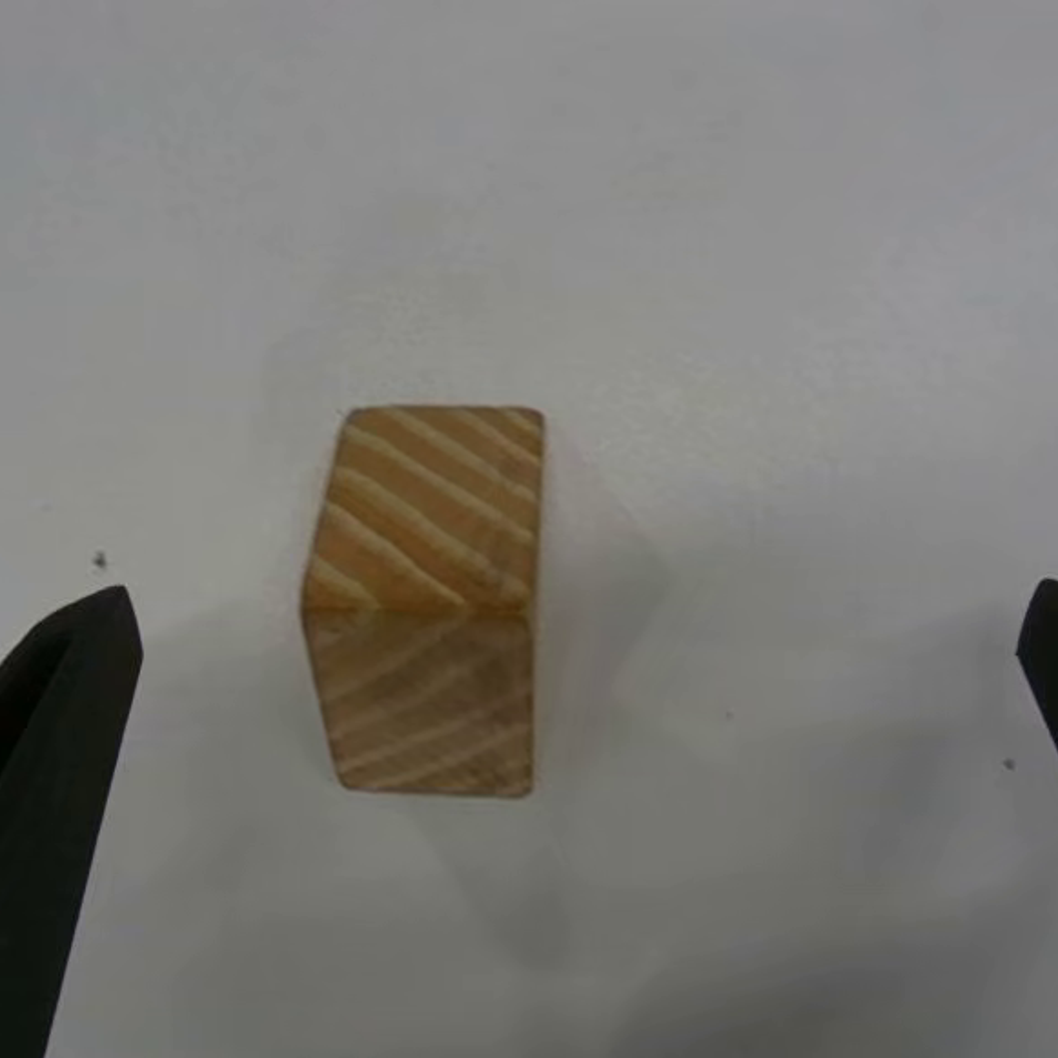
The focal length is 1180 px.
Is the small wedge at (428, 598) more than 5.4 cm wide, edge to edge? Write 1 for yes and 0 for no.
0

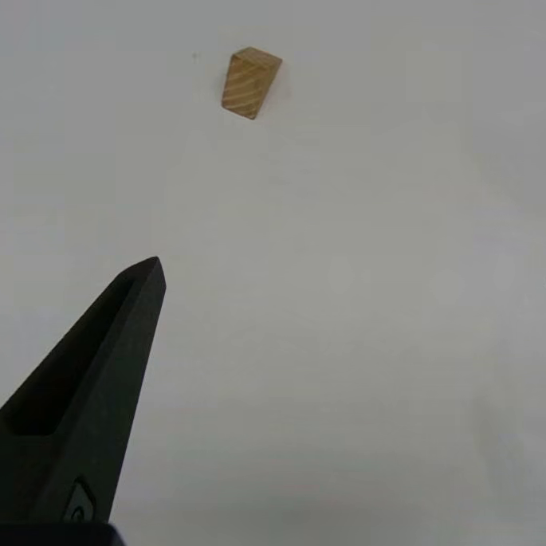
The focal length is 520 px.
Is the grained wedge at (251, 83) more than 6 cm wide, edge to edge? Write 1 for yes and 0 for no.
0

